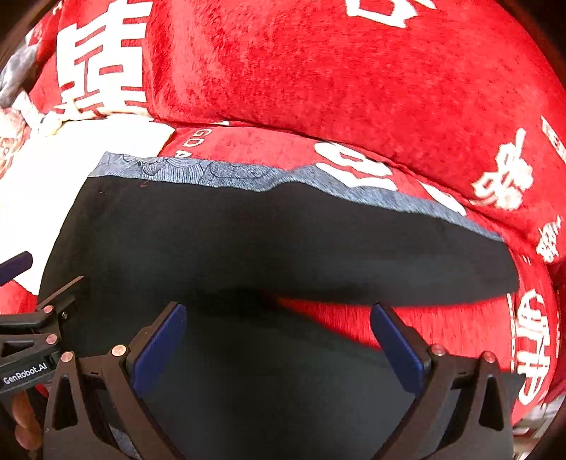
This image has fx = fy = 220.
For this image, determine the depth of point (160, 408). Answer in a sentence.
In this image, the depth of point (160, 408) is roughly 112 millimeters.
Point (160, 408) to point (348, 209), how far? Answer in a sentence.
Between point (160, 408) and point (348, 209), the distance is 251 millimeters.
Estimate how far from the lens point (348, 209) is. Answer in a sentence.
Along the camera's viewing axis, point (348, 209) is 214 millimeters out.
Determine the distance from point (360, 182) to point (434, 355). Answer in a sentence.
The straight-line distance between point (360, 182) and point (434, 355) is 254 millimeters.
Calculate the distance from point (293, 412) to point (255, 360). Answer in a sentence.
The distance separating point (293, 412) and point (255, 360) is roughly 52 millimeters.
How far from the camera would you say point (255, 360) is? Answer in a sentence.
The z-distance from the camera to point (255, 360) is 140 millimeters.
